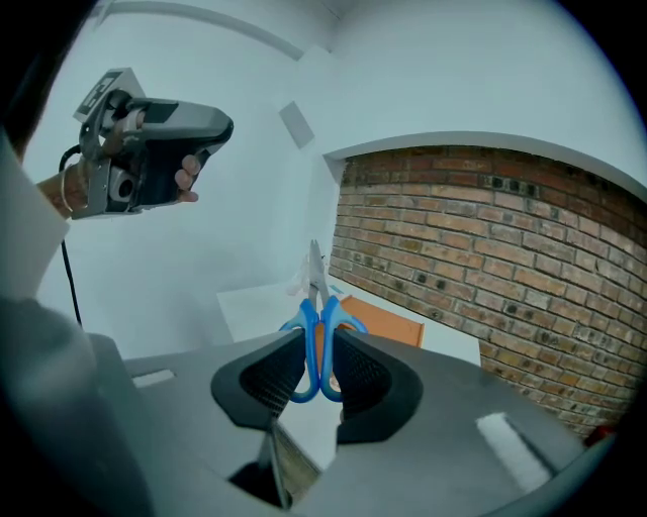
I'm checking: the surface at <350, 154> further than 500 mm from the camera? yep
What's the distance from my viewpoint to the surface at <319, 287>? about 132 mm
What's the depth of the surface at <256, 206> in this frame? about 698 mm
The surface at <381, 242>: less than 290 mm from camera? nope
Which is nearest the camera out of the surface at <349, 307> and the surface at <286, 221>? the surface at <349, 307>
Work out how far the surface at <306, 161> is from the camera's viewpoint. about 722 mm
